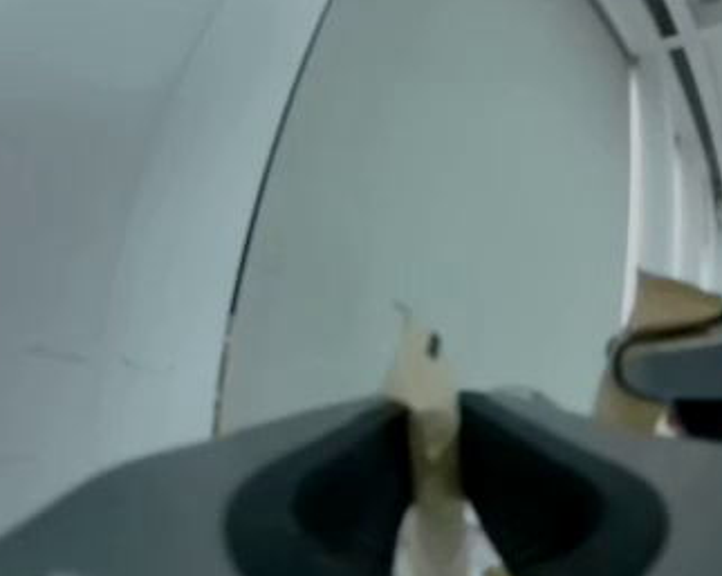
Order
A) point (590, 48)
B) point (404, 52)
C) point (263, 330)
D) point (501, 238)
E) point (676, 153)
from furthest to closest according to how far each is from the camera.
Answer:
1. point (676, 153)
2. point (590, 48)
3. point (501, 238)
4. point (404, 52)
5. point (263, 330)

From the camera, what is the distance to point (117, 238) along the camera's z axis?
0.768 feet

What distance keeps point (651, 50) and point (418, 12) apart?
5.475ft

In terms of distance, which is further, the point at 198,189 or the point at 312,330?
the point at 312,330

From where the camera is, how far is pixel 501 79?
25.59 inches

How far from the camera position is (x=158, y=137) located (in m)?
0.236

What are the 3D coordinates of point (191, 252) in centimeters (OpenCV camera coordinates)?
(-13.4, -2.5, 26.2)

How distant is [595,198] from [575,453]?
1209 millimetres

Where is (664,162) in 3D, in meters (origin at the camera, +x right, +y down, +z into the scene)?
(1.383, -0.539, 1.089)

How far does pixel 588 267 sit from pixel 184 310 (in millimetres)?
1113

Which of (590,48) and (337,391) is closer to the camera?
(337,391)

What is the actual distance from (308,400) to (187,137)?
14.80 inches

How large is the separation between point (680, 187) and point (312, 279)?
2.650 m

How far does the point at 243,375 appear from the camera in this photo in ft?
1.467

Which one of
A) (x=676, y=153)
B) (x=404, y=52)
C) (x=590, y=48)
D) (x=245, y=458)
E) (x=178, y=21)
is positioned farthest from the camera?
(x=676, y=153)

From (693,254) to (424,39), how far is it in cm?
237.8

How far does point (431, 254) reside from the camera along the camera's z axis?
1.924 feet

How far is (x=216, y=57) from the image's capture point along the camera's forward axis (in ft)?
0.798

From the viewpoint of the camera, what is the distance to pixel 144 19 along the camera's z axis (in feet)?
0.685

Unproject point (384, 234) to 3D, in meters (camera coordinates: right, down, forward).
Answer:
(0.036, -0.085, 0.533)

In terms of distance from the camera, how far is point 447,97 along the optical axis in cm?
57.1

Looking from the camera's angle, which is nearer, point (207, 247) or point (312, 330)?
point (207, 247)

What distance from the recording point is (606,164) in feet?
3.312
